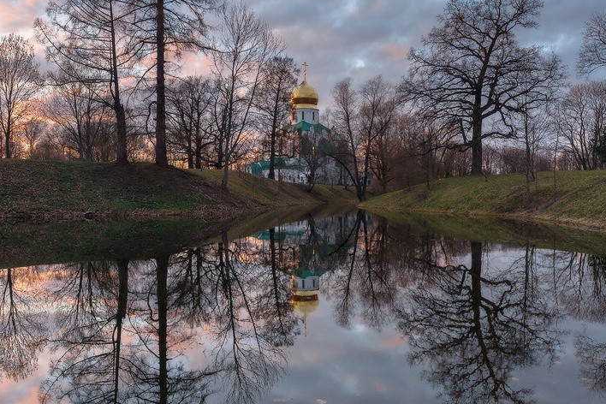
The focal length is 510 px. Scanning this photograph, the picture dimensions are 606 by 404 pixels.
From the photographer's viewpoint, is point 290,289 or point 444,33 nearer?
point 290,289

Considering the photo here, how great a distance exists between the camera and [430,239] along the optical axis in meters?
21.4

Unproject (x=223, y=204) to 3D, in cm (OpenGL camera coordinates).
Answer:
(-528, -15, -3400)

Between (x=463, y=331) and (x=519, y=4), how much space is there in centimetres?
3473

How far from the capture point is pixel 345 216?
43.0 m

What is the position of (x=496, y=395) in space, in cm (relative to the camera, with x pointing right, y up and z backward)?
(209, -209, -546)

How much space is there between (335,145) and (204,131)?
22091mm

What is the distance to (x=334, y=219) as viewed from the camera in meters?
38.6

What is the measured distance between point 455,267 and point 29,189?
21509 millimetres

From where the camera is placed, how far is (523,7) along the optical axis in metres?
35.8

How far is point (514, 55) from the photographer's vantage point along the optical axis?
120 feet

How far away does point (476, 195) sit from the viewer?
129ft

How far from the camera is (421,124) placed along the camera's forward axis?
42611 mm

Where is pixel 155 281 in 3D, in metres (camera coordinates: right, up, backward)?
(-3.22, -1.73, -11.11)

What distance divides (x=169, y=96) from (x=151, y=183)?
22.0 m

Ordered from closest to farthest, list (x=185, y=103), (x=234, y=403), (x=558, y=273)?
1. (x=234, y=403)
2. (x=558, y=273)
3. (x=185, y=103)

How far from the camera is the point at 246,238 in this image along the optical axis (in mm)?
21349

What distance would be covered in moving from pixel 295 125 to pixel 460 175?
3475cm

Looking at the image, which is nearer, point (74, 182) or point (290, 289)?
point (290, 289)

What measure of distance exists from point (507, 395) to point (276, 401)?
248cm

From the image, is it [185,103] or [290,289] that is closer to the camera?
[290,289]

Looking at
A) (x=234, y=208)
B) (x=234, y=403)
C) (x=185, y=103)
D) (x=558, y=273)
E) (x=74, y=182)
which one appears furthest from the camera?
(x=185, y=103)

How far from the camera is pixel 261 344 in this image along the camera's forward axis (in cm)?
742
